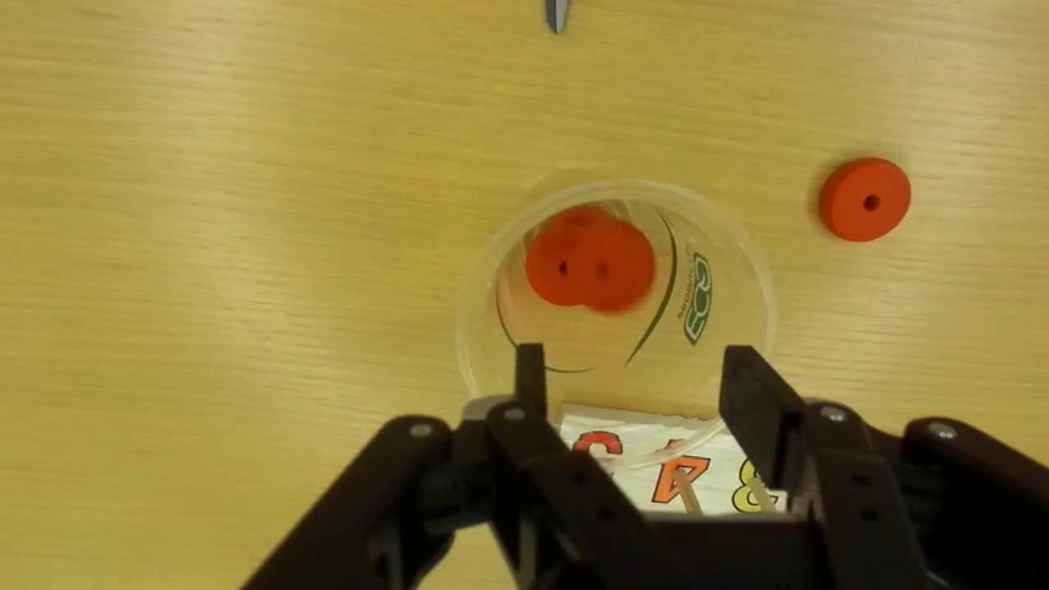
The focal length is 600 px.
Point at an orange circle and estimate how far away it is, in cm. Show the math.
Pixel: (865, 195)
Edges: (820, 199), (910, 199)
Apparent size = 910 - 820 = 90 px
Physical size ≈ 3.8 cm
Distance = focal length * physical size / apparent size = 600 * 3.8 / 90 = 25.3 cm
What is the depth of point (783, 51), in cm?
24.7
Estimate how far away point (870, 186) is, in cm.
26.0
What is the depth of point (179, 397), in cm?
30.0
